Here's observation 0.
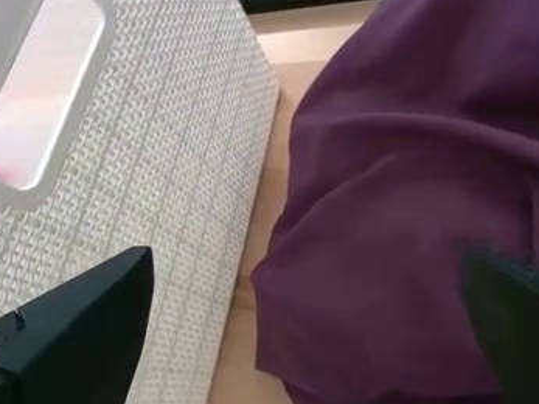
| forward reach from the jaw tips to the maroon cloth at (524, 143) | 0.088m |
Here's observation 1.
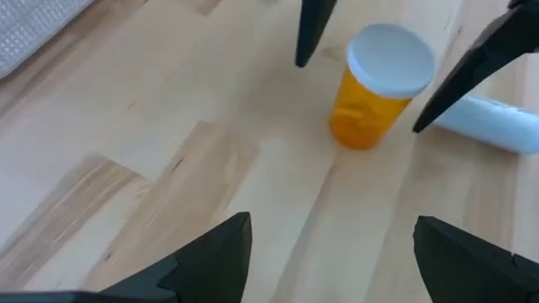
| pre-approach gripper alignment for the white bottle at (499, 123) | right by 0.119m, then up by 0.013m |
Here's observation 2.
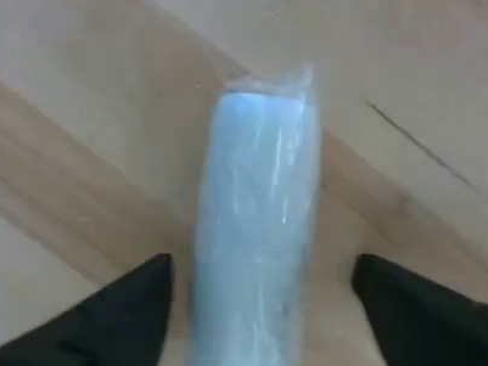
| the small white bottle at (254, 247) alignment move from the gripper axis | left by 0.007m, then up by 0.017m |
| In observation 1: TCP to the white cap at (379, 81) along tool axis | 0.058m |
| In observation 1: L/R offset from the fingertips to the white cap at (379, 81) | right by 0.025m |
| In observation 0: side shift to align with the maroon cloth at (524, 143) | right by 0.085m |
